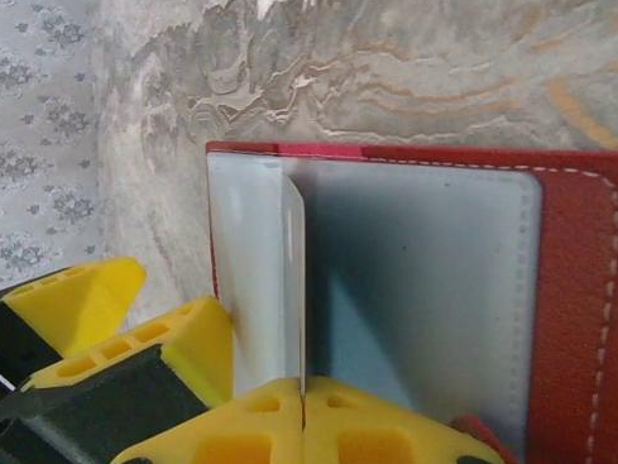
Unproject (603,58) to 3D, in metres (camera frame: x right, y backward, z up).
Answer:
(0.039, -0.064, 0.023)

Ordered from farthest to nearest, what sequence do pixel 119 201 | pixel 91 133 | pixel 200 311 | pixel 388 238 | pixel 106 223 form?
1. pixel 91 133
2. pixel 106 223
3. pixel 119 201
4. pixel 200 311
5. pixel 388 238

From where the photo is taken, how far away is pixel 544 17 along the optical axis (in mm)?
71

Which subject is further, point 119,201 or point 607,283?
point 119,201

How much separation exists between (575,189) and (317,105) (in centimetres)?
7.7

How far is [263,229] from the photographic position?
0.500ft

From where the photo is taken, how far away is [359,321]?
0.109 metres

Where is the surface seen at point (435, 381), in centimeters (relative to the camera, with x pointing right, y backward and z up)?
(2.3, -9.0, -2.7)

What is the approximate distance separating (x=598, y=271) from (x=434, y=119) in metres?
0.041

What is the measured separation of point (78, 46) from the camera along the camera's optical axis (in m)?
0.637

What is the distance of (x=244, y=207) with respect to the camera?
0.534 ft

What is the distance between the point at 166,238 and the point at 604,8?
0.884 ft

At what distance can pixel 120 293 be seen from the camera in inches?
9.88

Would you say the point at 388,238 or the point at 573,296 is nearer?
the point at 573,296

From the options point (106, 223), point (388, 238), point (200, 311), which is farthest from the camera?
point (106, 223)

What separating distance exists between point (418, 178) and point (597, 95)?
31mm

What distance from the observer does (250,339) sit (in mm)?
159

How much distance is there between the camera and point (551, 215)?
0.222 feet

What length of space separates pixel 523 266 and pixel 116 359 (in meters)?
0.114

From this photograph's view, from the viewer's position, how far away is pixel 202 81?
8.41 inches

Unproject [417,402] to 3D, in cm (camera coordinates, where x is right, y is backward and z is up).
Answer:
(2.1, -9.5, -3.2)

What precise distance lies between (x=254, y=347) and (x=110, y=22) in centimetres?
40.1
